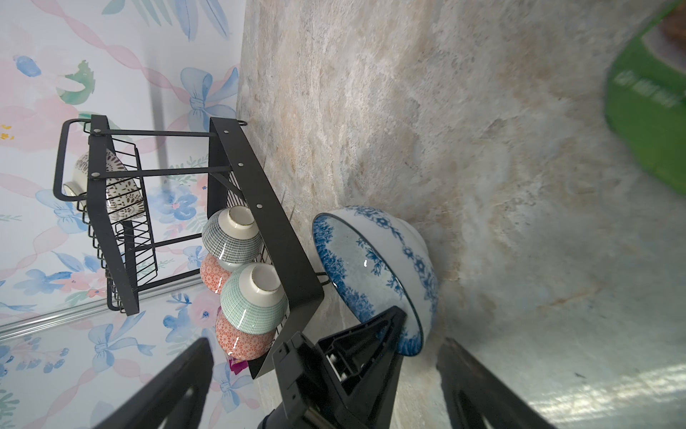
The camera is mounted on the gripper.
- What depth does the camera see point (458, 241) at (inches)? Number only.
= 7.2
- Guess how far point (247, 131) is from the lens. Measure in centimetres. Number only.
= 52.9
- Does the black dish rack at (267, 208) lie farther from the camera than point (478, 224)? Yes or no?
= yes
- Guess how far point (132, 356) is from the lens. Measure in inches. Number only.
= 30.5
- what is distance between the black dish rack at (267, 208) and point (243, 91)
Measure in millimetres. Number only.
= 290
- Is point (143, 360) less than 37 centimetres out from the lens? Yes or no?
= no
